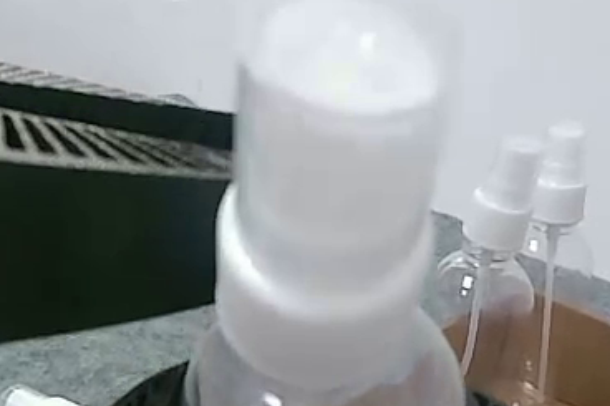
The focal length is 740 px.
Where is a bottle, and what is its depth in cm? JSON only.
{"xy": [483, 284], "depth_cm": 29.3}
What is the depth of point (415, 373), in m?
0.118
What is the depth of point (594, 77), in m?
0.483
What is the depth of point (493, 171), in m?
0.276
